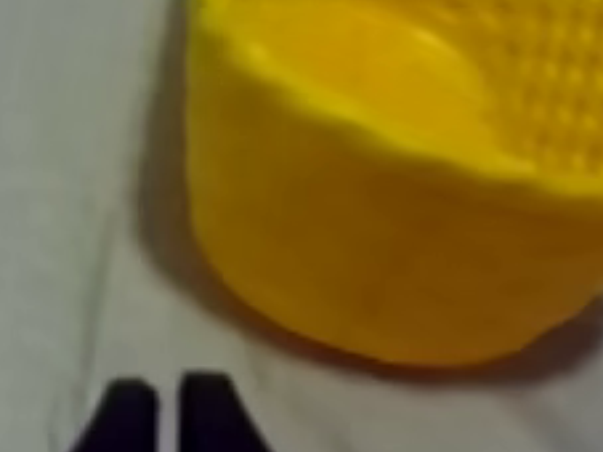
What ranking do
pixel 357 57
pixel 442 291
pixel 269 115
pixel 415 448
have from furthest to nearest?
pixel 357 57 > pixel 415 448 > pixel 442 291 > pixel 269 115

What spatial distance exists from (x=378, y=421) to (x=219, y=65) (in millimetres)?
130

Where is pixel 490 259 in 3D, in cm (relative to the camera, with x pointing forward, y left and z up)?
(28.5, -5.3, -0.9)

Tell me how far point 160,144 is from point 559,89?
167mm

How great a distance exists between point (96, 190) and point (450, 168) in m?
0.143

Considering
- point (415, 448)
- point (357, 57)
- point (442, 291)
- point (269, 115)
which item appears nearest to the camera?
point (269, 115)

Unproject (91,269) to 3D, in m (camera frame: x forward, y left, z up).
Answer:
(0.329, 0.067, -0.014)

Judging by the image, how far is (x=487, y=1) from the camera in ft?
1.496

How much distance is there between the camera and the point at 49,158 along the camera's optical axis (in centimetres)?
35.3

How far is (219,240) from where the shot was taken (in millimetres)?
322

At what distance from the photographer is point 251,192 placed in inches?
11.44

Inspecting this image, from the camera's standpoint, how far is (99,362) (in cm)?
30.8

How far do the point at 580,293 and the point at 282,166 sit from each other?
107mm

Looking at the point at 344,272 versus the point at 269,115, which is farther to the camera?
the point at 344,272

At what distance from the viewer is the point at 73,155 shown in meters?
0.358

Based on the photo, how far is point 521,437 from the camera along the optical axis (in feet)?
1.116

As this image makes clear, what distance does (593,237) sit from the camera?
281mm

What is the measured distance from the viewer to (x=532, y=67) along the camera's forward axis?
1.443 ft

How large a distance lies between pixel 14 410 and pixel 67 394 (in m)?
0.017

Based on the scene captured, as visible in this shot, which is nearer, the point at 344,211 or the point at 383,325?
the point at 344,211

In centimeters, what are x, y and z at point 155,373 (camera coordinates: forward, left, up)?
(31.2, 4.4, -4.5)

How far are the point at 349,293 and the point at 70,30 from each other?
0.559ft
